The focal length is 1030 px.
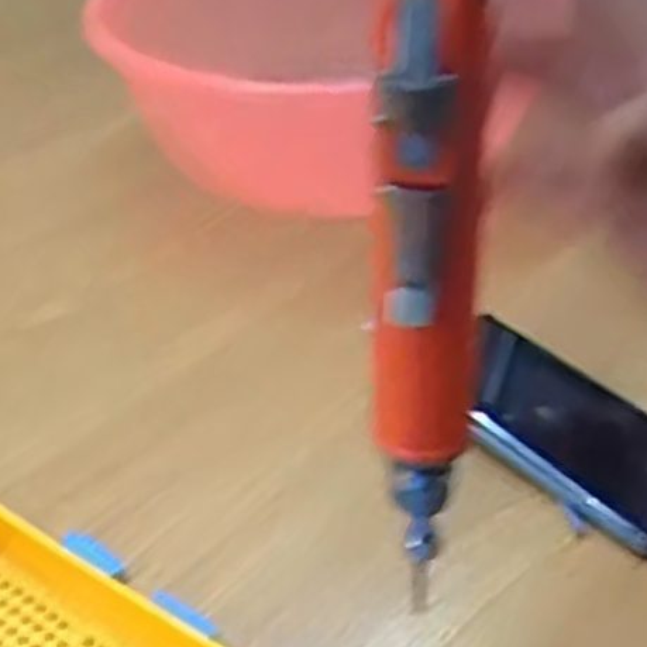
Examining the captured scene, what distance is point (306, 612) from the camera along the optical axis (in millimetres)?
435

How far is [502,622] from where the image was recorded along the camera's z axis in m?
0.42

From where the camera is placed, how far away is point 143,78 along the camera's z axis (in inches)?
26.70

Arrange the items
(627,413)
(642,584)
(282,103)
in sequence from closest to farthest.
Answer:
(642,584) < (627,413) < (282,103)

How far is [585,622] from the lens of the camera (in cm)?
41.9

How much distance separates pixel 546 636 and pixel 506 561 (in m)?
0.04

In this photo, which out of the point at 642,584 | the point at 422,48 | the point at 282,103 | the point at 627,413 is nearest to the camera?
the point at 422,48

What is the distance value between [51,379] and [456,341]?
0.33 meters

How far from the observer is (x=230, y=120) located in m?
0.66

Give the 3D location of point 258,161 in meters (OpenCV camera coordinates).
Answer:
(-0.041, -0.103, 0.663)

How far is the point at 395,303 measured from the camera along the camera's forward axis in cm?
28.4

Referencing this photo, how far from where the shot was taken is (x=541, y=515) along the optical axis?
0.47 metres

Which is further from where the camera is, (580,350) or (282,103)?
(282,103)

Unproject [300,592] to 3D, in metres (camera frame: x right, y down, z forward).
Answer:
(-0.010, 0.118, 0.444)

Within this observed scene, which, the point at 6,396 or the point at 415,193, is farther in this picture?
the point at 6,396

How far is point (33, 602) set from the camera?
41.2 centimetres

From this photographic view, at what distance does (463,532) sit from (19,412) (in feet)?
0.80

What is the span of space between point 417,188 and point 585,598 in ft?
0.79

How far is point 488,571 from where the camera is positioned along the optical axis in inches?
17.42

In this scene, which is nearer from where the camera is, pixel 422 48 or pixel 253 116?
pixel 422 48

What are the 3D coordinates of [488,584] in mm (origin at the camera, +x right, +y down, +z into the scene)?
(72, 113, 437)

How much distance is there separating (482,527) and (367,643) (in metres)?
0.08

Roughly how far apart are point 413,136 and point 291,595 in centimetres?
24.9
